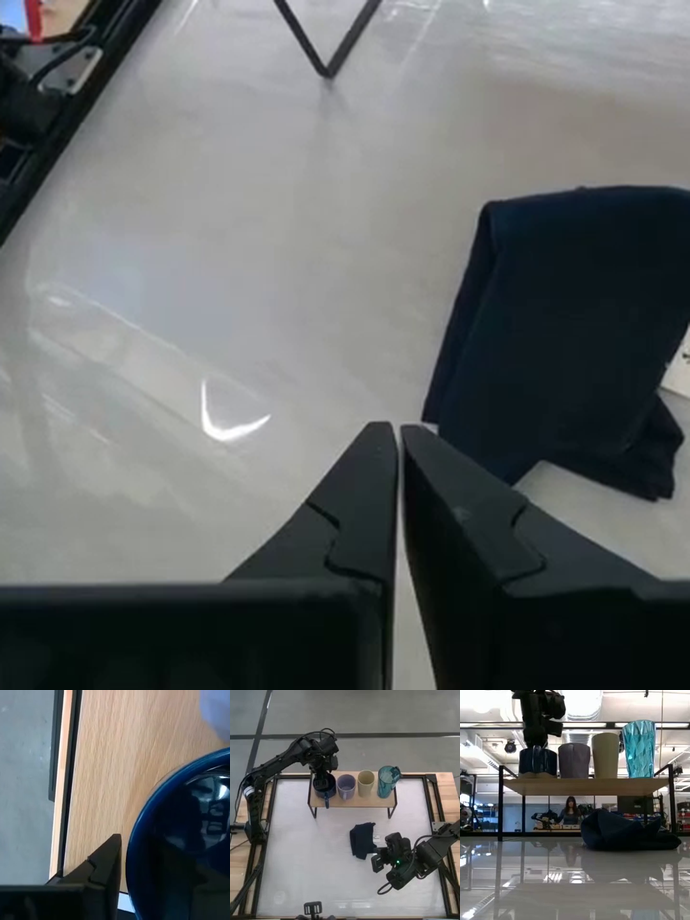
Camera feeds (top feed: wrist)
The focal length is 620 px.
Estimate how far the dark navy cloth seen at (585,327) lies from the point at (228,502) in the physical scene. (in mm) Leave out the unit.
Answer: 235
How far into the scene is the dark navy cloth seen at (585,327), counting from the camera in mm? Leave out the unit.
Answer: 302
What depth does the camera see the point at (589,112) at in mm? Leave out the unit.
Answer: 383
